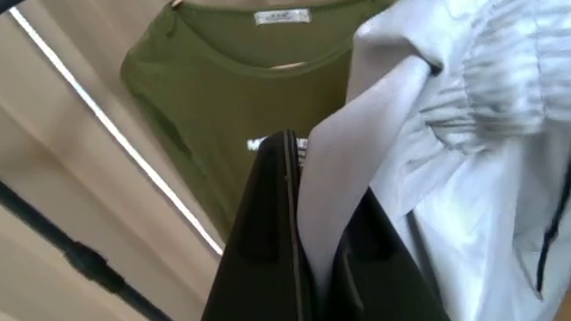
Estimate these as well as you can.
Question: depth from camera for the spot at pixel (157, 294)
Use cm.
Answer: Its depth is about 92.2 cm.

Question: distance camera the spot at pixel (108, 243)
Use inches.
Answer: Its depth is about 30.5 in.

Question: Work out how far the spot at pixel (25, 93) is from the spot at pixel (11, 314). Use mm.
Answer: Somewhere around 468 mm.

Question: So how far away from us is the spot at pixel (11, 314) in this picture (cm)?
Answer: Roughly 73.8 cm from the viewpoint.

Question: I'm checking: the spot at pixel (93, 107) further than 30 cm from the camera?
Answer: Yes.

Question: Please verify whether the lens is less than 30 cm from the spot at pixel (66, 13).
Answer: No.

